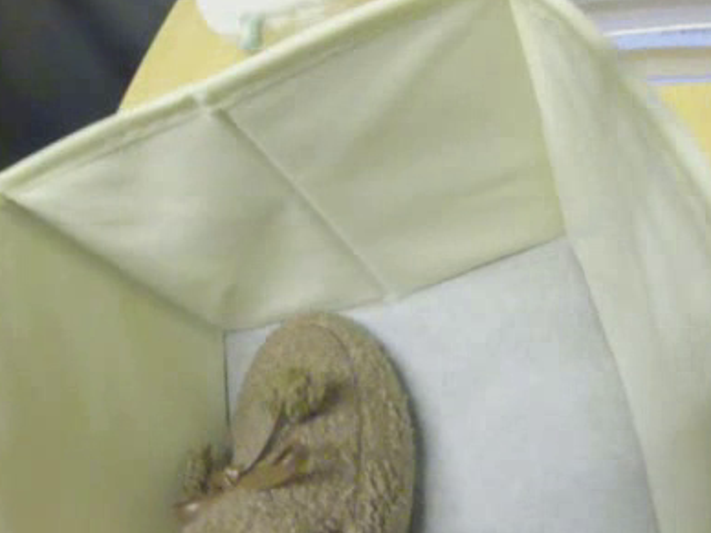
* **the point at (277,497) depth value:** 197 millimeters
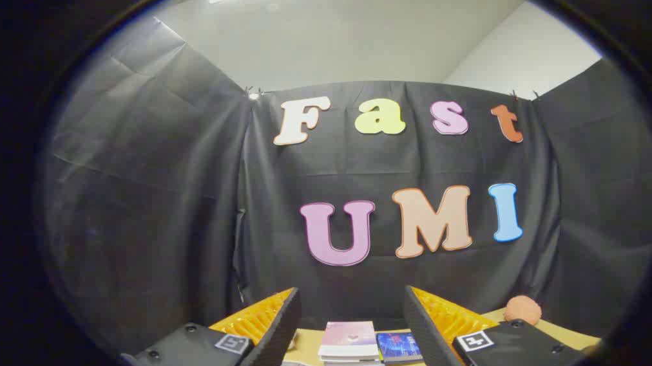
* **the point at (274,167) depth value:** 1006 millimeters
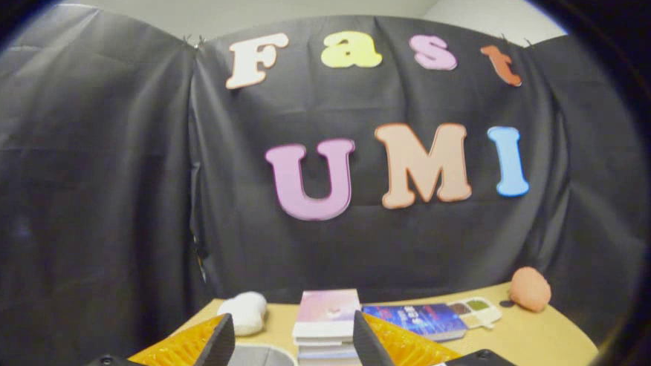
* **the point at (337,93) depth value:** 870 millimeters
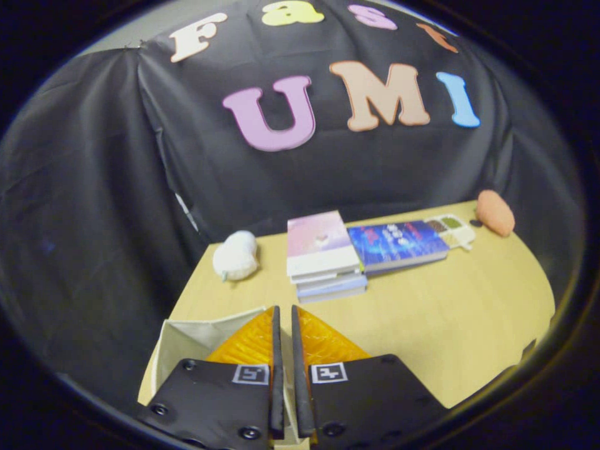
* **the point at (365,154) depth value:** 699 millimeters
